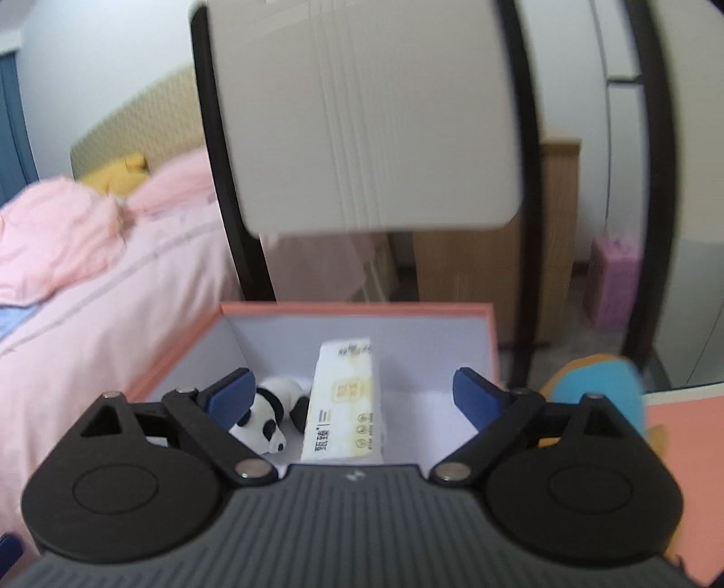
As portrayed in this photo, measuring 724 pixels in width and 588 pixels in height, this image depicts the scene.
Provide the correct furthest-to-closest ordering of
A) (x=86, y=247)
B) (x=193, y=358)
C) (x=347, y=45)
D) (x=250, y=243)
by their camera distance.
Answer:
1. (x=86, y=247)
2. (x=250, y=243)
3. (x=193, y=358)
4. (x=347, y=45)

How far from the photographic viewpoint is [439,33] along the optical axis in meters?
0.219

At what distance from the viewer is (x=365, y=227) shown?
13.10 inches

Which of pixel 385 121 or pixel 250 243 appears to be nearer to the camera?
pixel 385 121

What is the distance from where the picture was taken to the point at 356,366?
0.299 metres

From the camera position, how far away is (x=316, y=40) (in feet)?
0.841

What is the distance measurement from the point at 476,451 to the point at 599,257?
3.474 feet

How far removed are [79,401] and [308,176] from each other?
0.322m

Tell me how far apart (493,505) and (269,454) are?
12.92 inches

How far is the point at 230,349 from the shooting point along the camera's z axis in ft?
1.331

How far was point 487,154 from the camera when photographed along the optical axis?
0.843 ft

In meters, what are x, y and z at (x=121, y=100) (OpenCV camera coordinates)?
(-1.172, -0.971, 1.207)

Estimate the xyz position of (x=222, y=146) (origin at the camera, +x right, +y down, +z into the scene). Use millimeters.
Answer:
(-148, -167, 341)

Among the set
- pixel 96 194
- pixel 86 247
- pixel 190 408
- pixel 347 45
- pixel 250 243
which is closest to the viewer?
pixel 190 408

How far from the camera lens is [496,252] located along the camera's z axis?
750 millimetres

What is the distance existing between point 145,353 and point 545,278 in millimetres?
841

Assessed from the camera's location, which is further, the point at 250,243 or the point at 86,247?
the point at 86,247

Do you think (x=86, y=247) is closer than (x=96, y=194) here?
Yes

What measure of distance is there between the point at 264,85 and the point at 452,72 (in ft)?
0.618

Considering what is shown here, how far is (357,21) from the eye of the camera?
0.774ft

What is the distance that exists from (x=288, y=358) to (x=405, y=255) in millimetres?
719

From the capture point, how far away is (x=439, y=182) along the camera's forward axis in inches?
11.26

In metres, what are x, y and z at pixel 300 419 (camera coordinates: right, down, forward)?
(-0.057, 0.136, 0.343)
